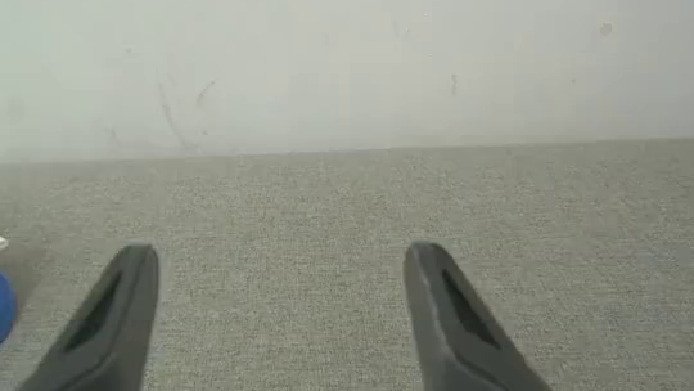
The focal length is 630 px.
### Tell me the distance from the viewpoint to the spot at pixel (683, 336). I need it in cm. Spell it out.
twenty-nine centimetres

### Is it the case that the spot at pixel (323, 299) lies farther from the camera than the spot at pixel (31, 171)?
no

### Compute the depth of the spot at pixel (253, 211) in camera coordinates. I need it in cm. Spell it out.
thirty-eight centimetres

